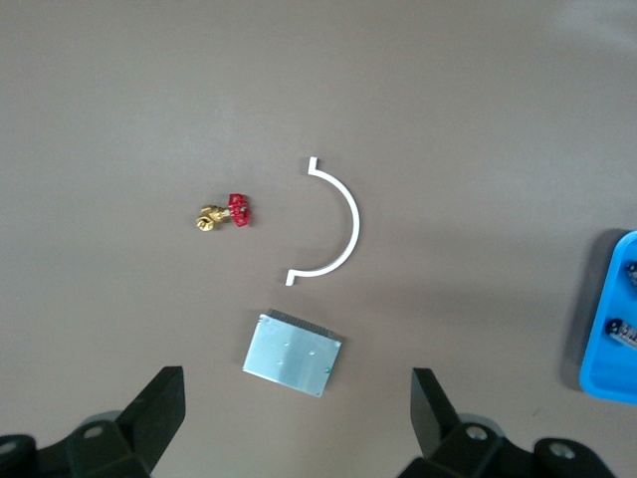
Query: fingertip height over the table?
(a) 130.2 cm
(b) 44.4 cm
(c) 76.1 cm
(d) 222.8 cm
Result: b
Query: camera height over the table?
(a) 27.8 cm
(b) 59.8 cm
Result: b
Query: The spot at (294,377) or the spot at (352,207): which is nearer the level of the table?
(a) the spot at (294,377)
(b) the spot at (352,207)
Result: b
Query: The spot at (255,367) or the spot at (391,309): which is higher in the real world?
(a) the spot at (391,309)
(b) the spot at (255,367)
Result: b
